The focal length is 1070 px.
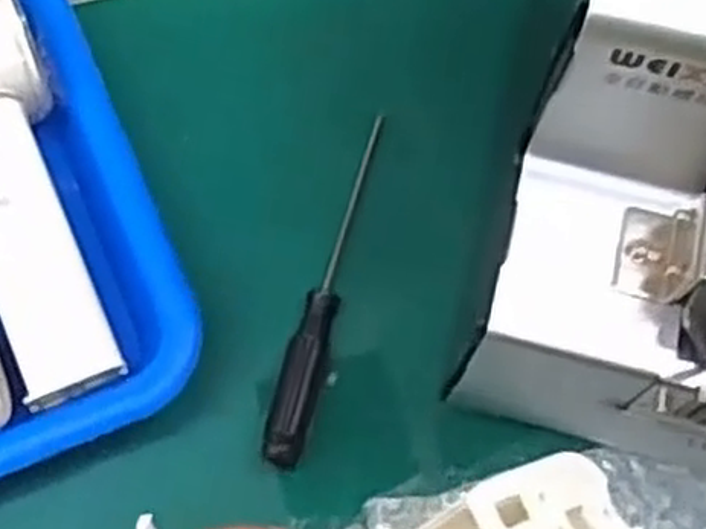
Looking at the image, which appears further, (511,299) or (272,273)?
(272,273)

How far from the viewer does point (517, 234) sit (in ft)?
0.974

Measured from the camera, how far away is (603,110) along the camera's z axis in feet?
0.988

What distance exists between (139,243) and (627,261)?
0.154 m

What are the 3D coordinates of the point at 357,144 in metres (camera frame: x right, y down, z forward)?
(0.002, -0.045, 0.394)

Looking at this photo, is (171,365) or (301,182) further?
(301,182)

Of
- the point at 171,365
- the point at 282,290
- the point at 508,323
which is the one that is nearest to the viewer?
the point at 508,323

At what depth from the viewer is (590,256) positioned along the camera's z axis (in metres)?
0.296

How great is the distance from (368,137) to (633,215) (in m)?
0.123

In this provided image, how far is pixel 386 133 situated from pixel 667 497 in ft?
0.512

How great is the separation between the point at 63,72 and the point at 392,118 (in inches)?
4.76

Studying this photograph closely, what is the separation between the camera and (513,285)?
0.959 feet

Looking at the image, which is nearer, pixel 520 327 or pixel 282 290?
pixel 520 327

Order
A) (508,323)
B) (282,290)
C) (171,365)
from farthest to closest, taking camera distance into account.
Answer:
(282,290)
(171,365)
(508,323)

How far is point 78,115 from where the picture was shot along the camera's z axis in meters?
0.364

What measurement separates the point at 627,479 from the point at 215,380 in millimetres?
136

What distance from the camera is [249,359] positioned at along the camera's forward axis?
1.184 feet

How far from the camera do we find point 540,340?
28.9 centimetres

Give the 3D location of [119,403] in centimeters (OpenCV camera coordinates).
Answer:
(-7.2, 4.3, 32.8)

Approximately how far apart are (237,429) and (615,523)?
170 millimetres

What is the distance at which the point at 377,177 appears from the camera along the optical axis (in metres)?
0.391

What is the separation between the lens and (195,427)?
0.351 meters

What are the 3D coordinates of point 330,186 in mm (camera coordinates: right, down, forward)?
(-8, -28, 389)
